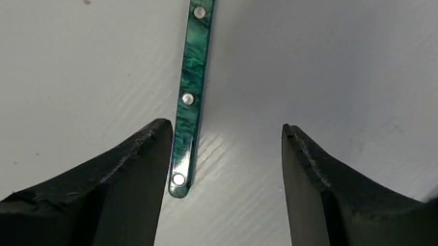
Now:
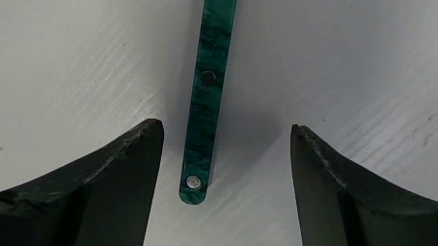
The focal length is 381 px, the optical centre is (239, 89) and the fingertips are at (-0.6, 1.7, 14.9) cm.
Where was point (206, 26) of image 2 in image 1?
[187, 60]
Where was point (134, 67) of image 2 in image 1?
[136, 91]
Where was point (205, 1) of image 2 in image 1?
[186, 43]
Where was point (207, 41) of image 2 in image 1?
[187, 71]
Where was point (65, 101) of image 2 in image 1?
[85, 117]
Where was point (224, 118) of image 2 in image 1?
[201, 129]
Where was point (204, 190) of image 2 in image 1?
[187, 186]
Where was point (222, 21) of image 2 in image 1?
[198, 57]
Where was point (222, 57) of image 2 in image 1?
[198, 83]
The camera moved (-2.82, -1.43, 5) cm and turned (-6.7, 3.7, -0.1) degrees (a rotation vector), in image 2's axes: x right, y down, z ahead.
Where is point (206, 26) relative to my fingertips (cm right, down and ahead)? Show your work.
Same point in image 1: (187, 60)
Lens distortion: small
Without the rotation = (187, 60) rotated by (6.7, -3.7, 0.1) degrees = (161, 14)
Shift in x = 161 - 206 = -45 px
Pixels from centre = 161 - 239 = -78 px
Depth = (focal length * move right - pixels from centre * move ahead) / shift = (381 * (-2.82) - (-78) * 5) / (-45) = (-1074.42 - (-390)) / (-45) = -684.42 / (-45) = 15.2 cm
Right of the camera = (x - centre x) * depth / focal length = (206 - 239) * 15.2 / 381 = -1.3 cm
Down from the camera = (y - centre y) * depth / focal length = (26 - 89) * 15.2 / 381 = -2.5 cm
Offset = (right, down, depth) - fingertips = (-1.3, -2.5, 15.2) - (-0.6, 1.7, 14.9) = (-0.7, -4.2, 0.3) cm
Between the fingers? no
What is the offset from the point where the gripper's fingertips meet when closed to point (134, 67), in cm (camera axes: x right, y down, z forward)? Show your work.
Same point in image 1: (136, 91)
Lens distortion: small
Without the rotation = (136, 91) rotated by (6.7, -3.7, 0.1) degrees = (108, 46)
Shift in x = 108 - 134 = -26 px
Pixels from centre = 108 - 239 = -131 px
Depth = (focal length * move right - pixels from centre * move ahead) / shift = (381 * (-2.82) - (-131) * 5) / (-26) = (-1074.42 - (-655)) / (-26) = -419.42 / (-26) = 16.1 cm
Right of the camera = (x - centre x) * depth / focal length = (134 - 239) * 16.1 / 381 = -4.4 cm
Down from the camera = (y - centre y) * depth / focal length = (67 - 89) * 16.1 / 381 = -0.9 cm
Offset = (right, down, depth) - fingertips = (-4.4, -0.9, 16.1) - (-0.6, 1.7, 14.9) = (-3.8, -2.6, 1.2) cm
Between the fingers? no
